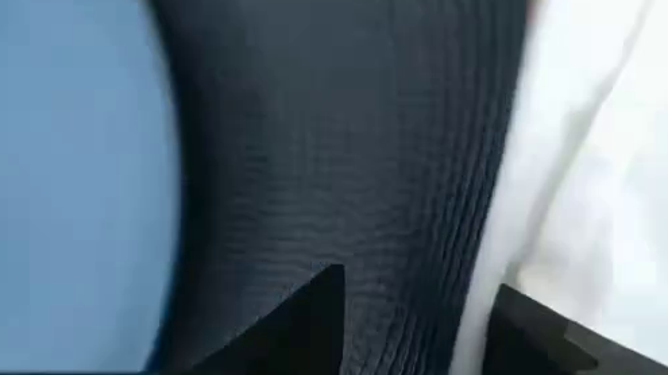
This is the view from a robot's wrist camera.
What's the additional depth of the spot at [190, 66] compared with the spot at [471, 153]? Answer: About 3.3 centimeters further away.
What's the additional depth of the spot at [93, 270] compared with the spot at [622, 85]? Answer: About 5.0 centimeters further away.
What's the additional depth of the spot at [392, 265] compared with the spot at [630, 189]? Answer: About 2.0 centimeters further away.
